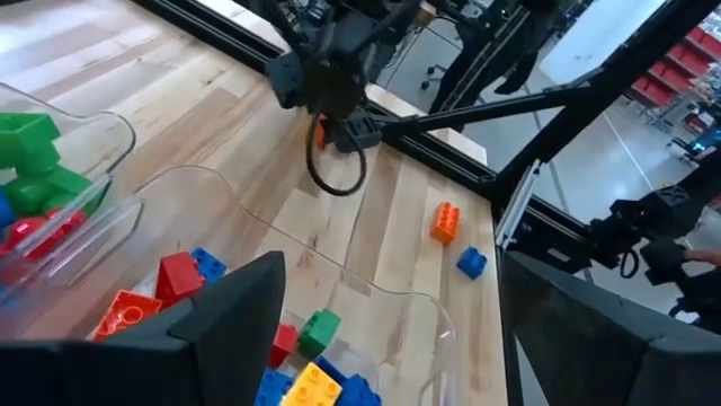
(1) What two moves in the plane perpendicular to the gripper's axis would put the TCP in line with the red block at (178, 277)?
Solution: Left by 14.0 centimetres, down by 7.9 centimetres.
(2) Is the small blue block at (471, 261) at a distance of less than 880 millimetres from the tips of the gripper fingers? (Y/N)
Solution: Y.
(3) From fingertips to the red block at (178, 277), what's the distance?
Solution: Around 20.5 centimetres.
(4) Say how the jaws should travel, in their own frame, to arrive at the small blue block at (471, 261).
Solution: Right by 13.7 centimetres, down by 18.4 centimetres, forward by 34.6 centimetres.
